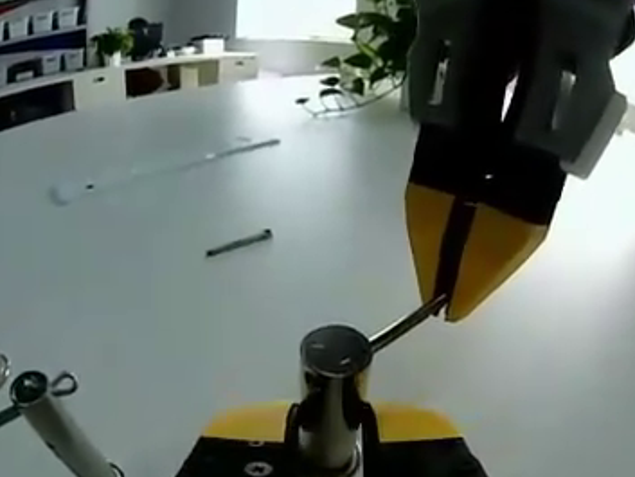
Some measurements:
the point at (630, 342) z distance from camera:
0.18 m.
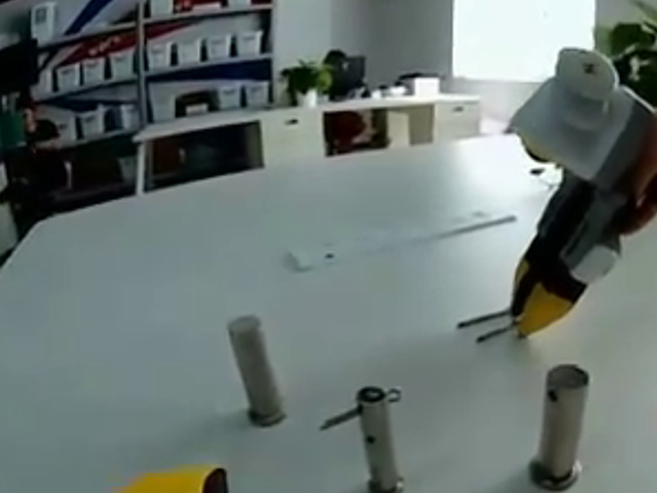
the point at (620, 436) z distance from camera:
0.21 m.
